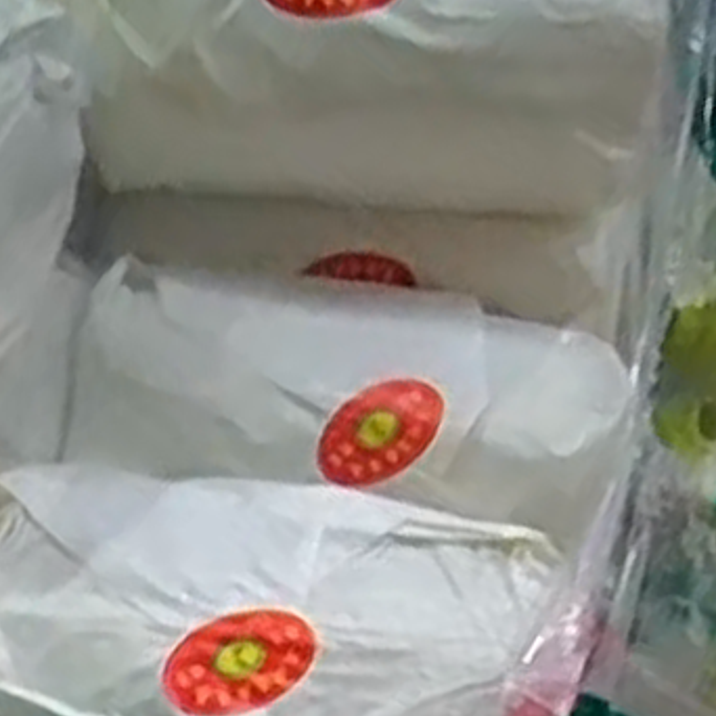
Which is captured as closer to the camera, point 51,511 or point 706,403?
point 51,511

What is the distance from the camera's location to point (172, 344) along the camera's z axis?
0.534 m

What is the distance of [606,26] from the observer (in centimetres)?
52.5

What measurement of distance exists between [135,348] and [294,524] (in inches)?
3.33

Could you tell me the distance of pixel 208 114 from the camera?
1.731 feet

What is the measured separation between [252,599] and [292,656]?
0.071ft

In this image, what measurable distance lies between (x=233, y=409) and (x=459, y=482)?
0.260 feet

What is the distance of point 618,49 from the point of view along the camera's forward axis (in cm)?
53.1

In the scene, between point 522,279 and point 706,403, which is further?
point 706,403

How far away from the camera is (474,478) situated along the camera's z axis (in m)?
0.530

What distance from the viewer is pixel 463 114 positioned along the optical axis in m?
0.521

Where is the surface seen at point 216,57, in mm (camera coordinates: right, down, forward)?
(-46, -97, 514)

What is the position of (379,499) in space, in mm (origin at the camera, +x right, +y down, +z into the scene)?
(7, 47, 520)

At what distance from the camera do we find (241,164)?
548mm

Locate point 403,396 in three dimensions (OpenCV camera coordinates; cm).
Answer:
(1.5, 1.3, 53.3)

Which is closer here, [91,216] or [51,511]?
[51,511]

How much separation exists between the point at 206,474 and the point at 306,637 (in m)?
0.076

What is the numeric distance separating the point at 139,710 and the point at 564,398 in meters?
0.182

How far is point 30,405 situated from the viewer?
0.526 m

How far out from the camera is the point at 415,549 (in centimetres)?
50.4

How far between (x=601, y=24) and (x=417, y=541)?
17.6 cm

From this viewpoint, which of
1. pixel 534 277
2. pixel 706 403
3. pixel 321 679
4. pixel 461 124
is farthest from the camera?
pixel 706 403

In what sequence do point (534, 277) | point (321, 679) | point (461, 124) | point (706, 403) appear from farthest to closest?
point (706, 403)
point (534, 277)
point (461, 124)
point (321, 679)
